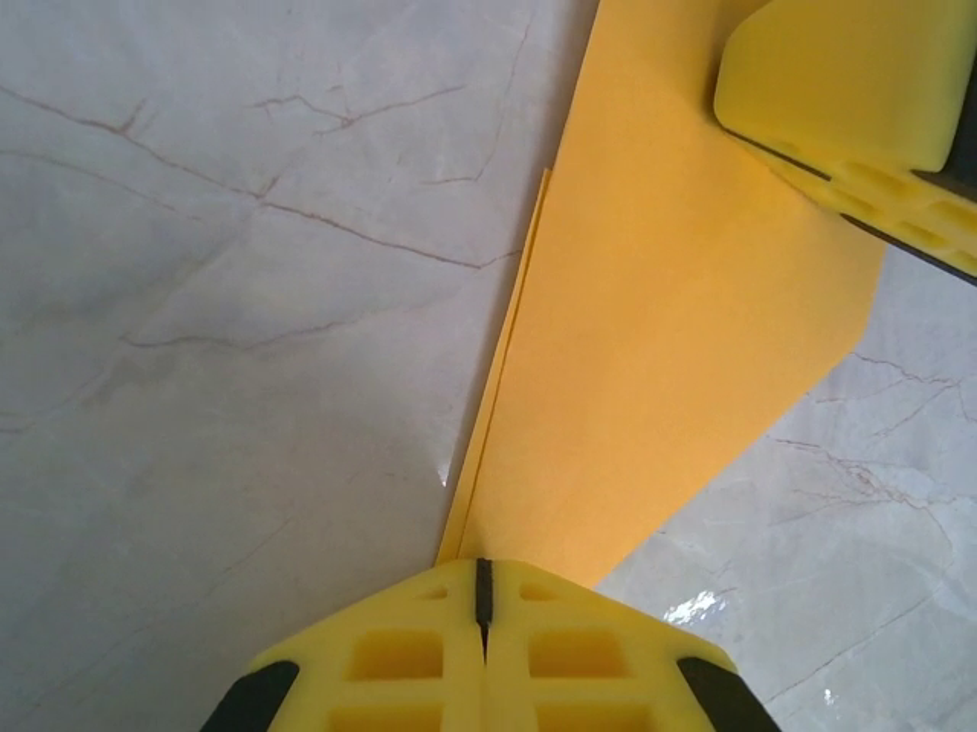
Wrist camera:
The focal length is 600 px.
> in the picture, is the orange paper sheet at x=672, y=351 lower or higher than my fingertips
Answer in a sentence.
The orange paper sheet at x=672, y=351 is higher in the picture.
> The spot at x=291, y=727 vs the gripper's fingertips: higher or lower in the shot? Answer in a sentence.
The spot at x=291, y=727 is lower in the shot.
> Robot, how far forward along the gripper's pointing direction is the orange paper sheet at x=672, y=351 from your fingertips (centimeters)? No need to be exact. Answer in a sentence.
Measured along the approach axis, the fingertips are short of the orange paper sheet at x=672, y=351 by 3 centimeters.
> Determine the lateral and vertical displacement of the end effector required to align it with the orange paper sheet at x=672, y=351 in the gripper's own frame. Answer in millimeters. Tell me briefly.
Shift 34 millimeters to the right and 28 millimeters up.
